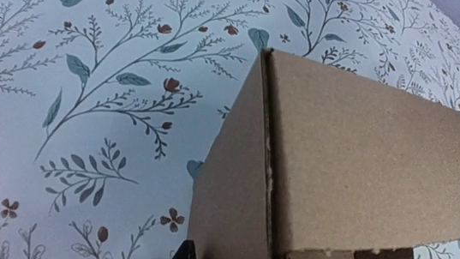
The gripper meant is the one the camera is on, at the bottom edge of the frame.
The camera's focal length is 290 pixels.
(1) sideways and vertical correction to aim the gripper at the box located at (332, 165)?
Solution: 0.023 m to the right, 0.047 m up
(2) sideways and vertical correction to aim the gripper at the floral cloth located at (117, 21)?
Solution: 0.088 m to the left, 0.056 m up
(3) How far ahead of your fingertips is the floral cloth located at (117, 21), counting only the way the gripper faces?
Solution: 0.153 m
